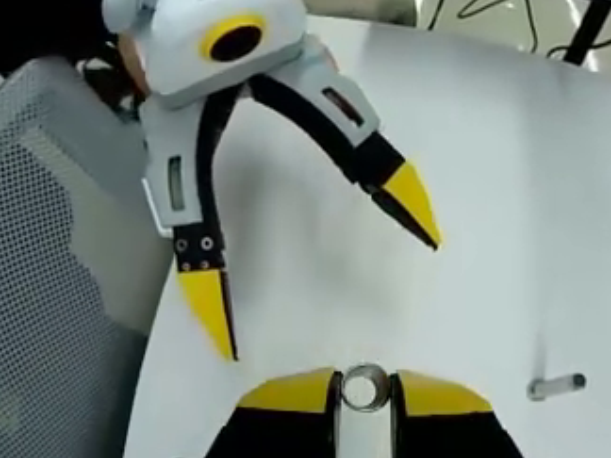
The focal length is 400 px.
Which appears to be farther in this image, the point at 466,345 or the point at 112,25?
the point at 466,345

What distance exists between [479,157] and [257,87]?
0.22 metres

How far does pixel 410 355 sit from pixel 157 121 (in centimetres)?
21.5

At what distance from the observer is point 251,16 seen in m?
0.13

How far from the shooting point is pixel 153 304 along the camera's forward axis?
31.1 cm

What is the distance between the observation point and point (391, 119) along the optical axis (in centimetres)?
35.3

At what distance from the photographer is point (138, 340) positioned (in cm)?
29.9

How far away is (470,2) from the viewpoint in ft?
5.59

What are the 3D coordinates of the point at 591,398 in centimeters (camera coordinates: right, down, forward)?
(21.0, 13.6, 22.7)

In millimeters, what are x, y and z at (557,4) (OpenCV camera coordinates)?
(1520, -1382, 1814)

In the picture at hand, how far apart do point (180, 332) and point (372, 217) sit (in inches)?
6.75

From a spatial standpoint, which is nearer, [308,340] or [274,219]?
[308,340]

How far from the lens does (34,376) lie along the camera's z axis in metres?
0.21

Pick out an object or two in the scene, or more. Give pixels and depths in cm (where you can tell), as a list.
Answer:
- pin (559, 387): 20.0 cm
- spring (364, 383)

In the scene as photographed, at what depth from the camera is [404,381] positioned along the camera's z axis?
0.11 m

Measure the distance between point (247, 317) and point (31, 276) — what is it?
0.509ft

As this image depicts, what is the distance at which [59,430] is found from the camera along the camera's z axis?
221 mm

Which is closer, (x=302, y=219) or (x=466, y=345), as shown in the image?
(x=466, y=345)
